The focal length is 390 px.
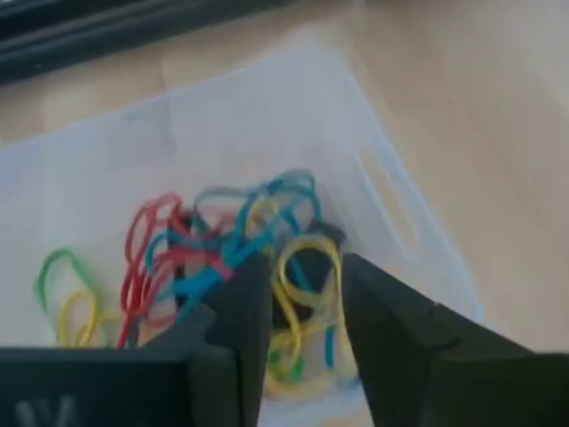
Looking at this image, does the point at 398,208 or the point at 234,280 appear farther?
the point at 398,208

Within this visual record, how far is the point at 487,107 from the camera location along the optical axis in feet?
0.796

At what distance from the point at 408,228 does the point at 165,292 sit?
0.132m

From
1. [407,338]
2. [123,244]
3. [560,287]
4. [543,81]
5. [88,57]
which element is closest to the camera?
[407,338]

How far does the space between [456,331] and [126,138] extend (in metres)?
0.243

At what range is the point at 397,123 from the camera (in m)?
0.243

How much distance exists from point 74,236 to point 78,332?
0.060 meters

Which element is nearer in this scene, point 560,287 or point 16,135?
point 560,287

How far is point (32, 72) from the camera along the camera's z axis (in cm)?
28.4

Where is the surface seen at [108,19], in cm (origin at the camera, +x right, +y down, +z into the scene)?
(-13.4, -14.7, 28.2)

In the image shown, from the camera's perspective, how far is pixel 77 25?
0.282 metres

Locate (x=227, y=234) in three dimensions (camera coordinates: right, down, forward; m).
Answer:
(-0.028, 0.010, 0.183)

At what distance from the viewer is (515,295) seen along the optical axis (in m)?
0.195

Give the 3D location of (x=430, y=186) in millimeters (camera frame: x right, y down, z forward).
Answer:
(83, -15, 223)

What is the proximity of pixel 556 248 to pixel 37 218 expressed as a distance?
29.7 centimetres

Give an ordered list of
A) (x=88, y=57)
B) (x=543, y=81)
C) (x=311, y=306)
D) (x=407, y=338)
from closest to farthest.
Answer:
(x=407, y=338) < (x=311, y=306) < (x=543, y=81) < (x=88, y=57)

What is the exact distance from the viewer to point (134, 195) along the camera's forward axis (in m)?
0.235

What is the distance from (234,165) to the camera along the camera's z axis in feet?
0.783

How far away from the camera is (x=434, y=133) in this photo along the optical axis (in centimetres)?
23.8

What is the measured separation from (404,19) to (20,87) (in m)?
0.292

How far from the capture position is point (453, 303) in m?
0.195

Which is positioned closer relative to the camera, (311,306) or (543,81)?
(311,306)

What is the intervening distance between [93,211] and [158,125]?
72 millimetres
